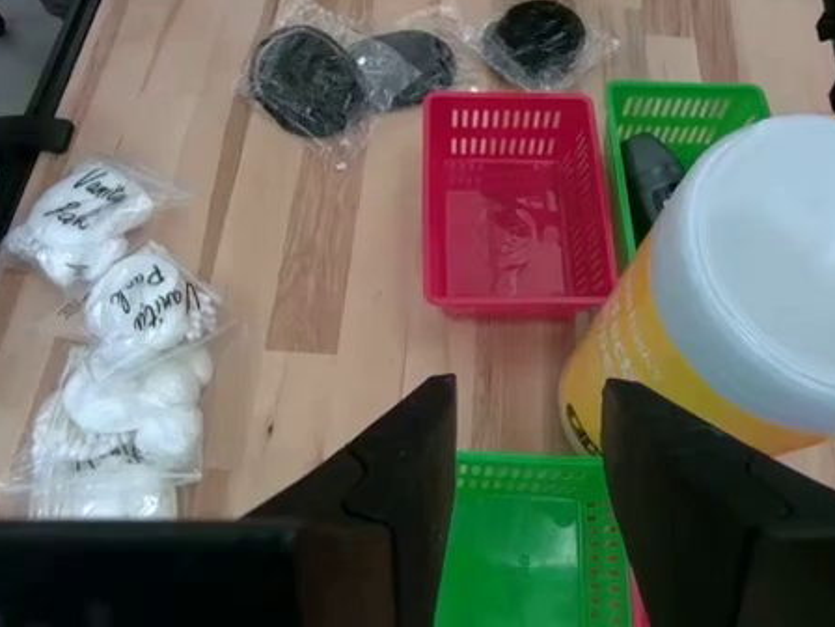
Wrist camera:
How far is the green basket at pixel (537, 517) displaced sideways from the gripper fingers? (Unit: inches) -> right: 1.1
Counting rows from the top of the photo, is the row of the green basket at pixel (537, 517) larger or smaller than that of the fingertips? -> larger
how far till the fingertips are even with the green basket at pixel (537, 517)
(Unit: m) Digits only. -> 0.187
